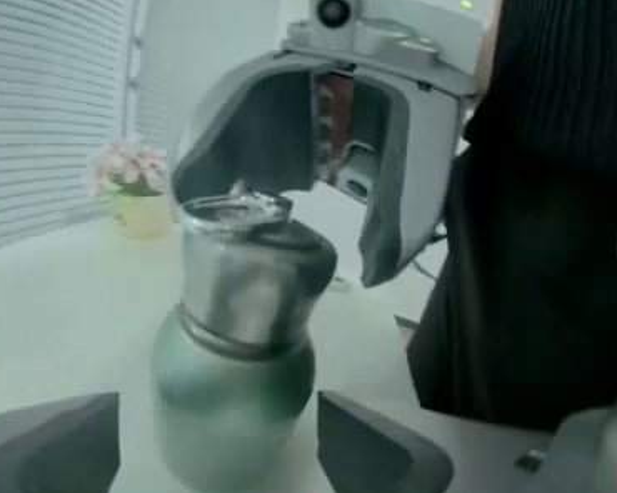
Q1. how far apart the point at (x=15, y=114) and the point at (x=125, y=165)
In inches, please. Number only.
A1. 9.3

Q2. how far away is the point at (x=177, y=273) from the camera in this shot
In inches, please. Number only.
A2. 12.0

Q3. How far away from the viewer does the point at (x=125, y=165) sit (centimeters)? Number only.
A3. 30.2

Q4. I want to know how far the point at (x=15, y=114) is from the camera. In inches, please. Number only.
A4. 8.2

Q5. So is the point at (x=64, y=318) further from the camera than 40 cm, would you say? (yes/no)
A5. No.

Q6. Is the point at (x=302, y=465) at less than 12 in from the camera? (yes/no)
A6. Yes.

